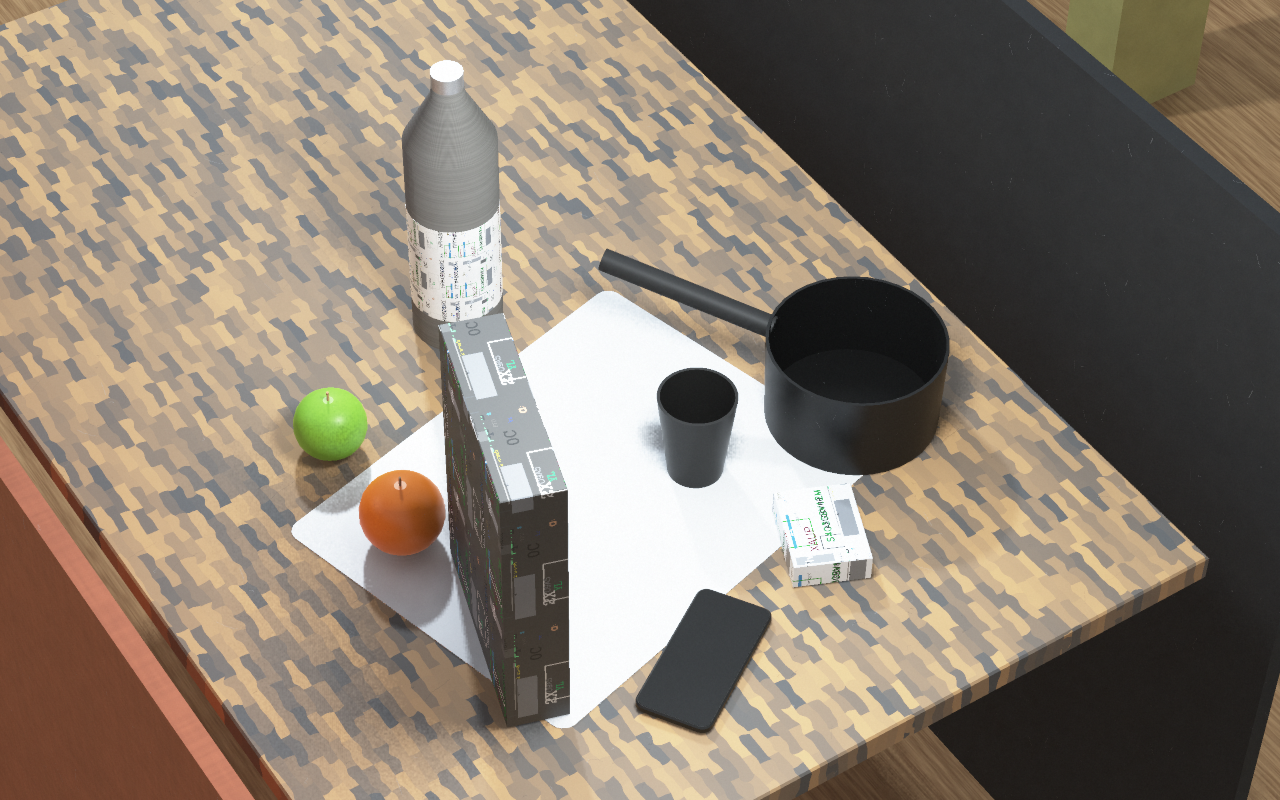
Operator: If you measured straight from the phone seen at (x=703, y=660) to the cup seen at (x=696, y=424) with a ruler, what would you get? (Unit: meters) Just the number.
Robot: 0.22
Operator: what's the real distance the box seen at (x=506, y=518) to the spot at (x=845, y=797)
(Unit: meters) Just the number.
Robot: 1.26
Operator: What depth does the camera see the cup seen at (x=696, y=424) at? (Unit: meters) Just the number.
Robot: 2.67
